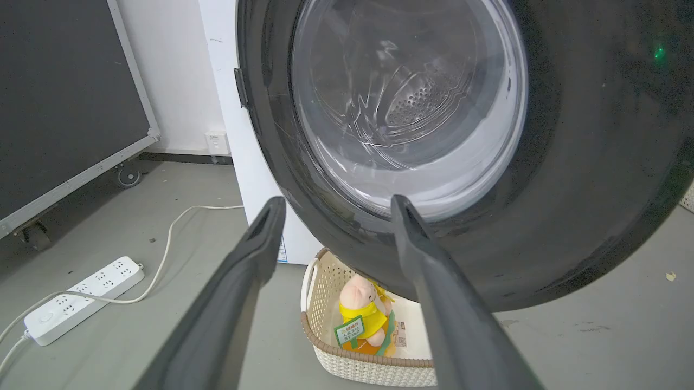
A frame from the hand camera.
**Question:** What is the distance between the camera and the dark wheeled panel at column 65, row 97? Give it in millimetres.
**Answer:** 746 millimetres.

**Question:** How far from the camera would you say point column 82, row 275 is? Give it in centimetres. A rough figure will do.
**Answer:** Roughly 69 centimetres from the viewpoint.

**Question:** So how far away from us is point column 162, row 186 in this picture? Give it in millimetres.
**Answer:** Approximately 1071 millimetres.

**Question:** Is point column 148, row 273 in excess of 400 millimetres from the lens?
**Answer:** Yes.

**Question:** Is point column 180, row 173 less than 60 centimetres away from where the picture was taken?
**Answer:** No.

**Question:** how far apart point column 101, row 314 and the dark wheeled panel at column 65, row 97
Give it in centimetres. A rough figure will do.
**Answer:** Somewhere around 64 centimetres.

